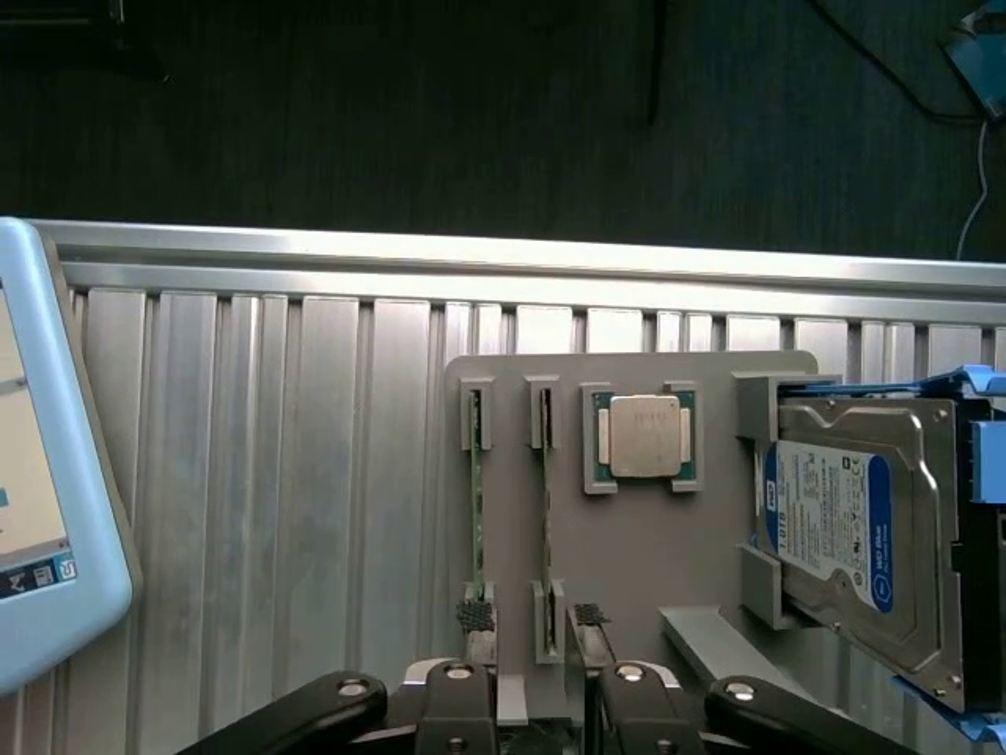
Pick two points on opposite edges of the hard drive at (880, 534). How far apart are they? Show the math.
Physical size ≈ 9.9 cm
Edge pixels: (880, 398), (880, 659)
Size in pixels = 659 - 398 = 261 px
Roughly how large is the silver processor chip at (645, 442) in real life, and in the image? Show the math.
Physical size ≈ 4.3 cm
Edge pixels: (645, 395), (645, 477)
Size in pixels = 477 - 395 = 82 px
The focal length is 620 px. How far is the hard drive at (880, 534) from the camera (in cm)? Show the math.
Depth = focal length · physical size / size in pixels = 620 · 9.9 / 261 = 23.5 cm
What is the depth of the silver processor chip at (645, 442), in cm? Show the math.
Depth = focal length · physical size / size in pixels = 620 · 4.3 / 82 = 32.5 cm
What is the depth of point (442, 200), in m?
1.21
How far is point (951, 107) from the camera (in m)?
1.28
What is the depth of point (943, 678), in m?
0.20
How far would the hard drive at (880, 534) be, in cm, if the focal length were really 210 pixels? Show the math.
Depth = focal length · physical size / size in pixels = 210 · 9.9 / 261 = 8.0 cm
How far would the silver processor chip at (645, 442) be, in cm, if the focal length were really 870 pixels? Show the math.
Depth = focal length · physical size / size in pixels = 870 · 4.3 / 82 = 45.6 cm
